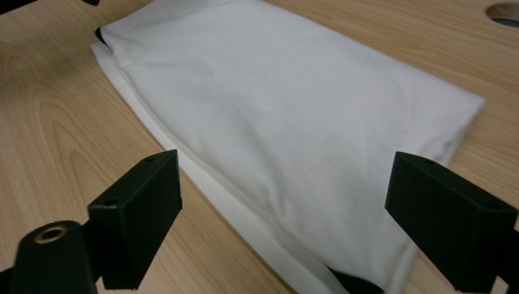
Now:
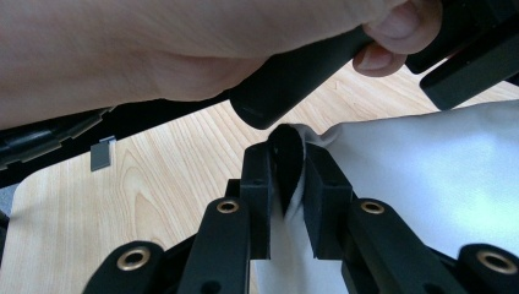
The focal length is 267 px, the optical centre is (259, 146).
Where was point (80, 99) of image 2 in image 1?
out of view
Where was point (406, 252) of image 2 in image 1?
on the gripper
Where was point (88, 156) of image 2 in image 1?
out of view
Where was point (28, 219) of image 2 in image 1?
out of view
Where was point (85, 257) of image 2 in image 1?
out of view
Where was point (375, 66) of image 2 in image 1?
out of view
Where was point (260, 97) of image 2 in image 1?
out of view
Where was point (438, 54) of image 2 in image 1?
out of view
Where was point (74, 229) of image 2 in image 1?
out of view
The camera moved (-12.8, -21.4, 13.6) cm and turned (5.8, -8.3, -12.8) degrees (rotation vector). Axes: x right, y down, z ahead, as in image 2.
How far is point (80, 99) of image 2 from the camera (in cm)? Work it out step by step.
Same point in image 1: out of view, so can't triangulate
Estimated depth ≈ 5.1 cm
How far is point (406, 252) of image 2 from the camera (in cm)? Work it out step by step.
Same point in image 1: it moves with the camera, so can't triangulate
Estimated depth ≈ 6.5 cm
